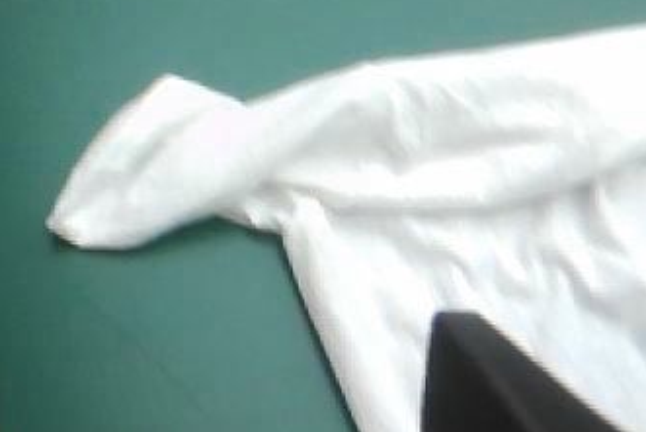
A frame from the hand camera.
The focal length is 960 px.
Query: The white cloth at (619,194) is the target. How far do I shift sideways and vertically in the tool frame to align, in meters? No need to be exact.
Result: 0.20 m to the right / 0.12 m down
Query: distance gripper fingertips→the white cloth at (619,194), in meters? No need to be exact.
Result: 0.40 m
